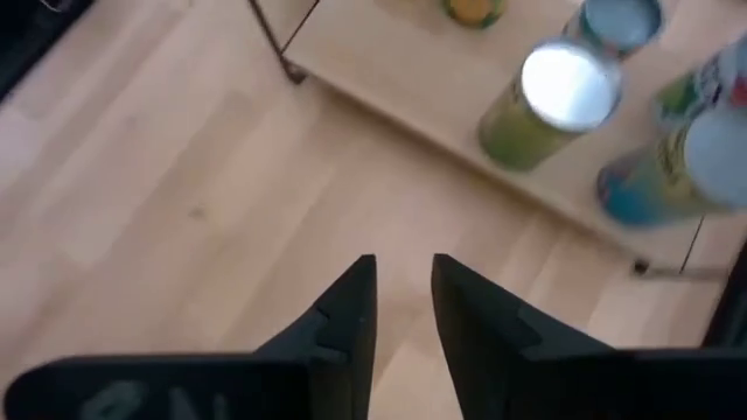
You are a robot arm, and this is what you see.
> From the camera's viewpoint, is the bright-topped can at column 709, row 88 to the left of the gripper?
No.
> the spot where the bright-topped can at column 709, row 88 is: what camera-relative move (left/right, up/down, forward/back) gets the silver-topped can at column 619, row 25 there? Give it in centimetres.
Right 5.9 centimetres / down 5.6 centimetres / back 1.5 centimetres.
